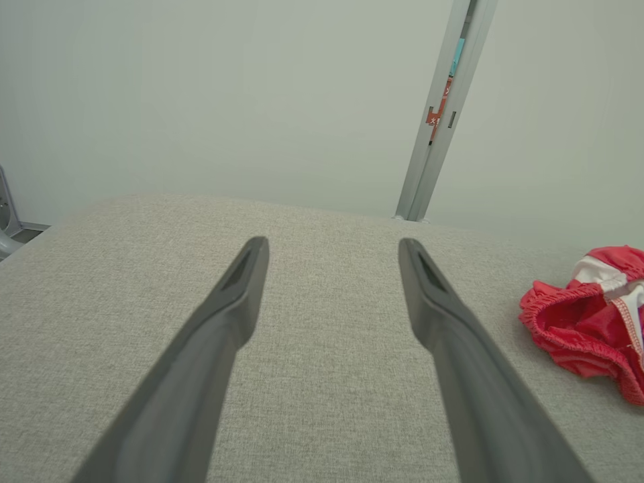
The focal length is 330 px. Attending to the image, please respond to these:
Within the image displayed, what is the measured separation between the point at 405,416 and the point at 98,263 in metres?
0.297

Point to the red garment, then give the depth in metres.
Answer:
(622, 329), 0.244 metres

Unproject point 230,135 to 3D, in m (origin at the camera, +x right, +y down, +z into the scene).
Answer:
(-0.200, -0.234, 0.713)

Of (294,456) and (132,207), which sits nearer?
(294,456)

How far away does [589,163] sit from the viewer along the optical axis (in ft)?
2.402

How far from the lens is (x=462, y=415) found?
6.3cm

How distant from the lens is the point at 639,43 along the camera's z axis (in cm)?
60.6

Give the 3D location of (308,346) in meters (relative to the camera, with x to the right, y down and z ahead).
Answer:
(-0.010, 0.081, 0.256)

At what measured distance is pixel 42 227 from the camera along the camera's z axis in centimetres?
83.2

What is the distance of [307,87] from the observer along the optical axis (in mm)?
661

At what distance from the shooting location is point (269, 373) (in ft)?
0.763

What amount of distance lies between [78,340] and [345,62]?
24.65 inches

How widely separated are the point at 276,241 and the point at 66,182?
2.296ft

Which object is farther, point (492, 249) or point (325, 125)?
point (325, 125)

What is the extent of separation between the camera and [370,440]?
20.6 centimetres

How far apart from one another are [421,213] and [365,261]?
49.7 cm

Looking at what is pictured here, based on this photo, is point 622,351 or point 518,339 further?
point 518,339

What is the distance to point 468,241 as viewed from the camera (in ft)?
1.495
